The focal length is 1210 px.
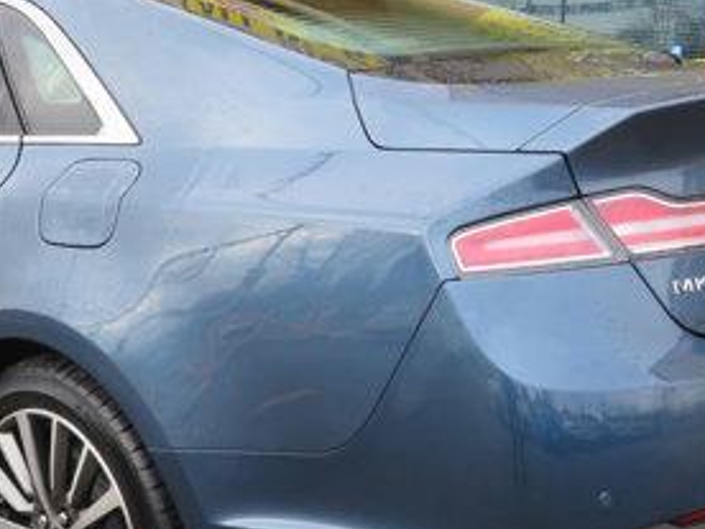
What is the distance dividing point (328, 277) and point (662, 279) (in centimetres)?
51

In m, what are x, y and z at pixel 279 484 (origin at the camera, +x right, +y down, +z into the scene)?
(-0.12, 0.36, 2.00)

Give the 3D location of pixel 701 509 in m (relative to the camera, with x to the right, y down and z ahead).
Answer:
(0.52, 0.37, 1.89)

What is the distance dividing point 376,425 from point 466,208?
0.36 m

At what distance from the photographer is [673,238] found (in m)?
1.95

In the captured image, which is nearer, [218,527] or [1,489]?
[218,527]

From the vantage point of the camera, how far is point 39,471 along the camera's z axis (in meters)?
2.38

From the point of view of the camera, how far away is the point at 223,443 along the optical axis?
6.66ft

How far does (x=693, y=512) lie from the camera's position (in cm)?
188

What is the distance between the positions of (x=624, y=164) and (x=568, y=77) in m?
0.43

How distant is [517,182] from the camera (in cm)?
189

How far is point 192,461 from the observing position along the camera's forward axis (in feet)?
6.79

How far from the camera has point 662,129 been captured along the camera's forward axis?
198 cm

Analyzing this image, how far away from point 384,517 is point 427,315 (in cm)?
33

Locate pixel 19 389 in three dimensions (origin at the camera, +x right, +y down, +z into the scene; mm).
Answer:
(-664, 250, 2368)

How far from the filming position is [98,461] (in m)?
2.27

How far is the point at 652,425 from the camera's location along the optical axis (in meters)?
1.83

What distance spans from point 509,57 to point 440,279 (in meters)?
0.88

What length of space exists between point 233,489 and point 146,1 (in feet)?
3.48
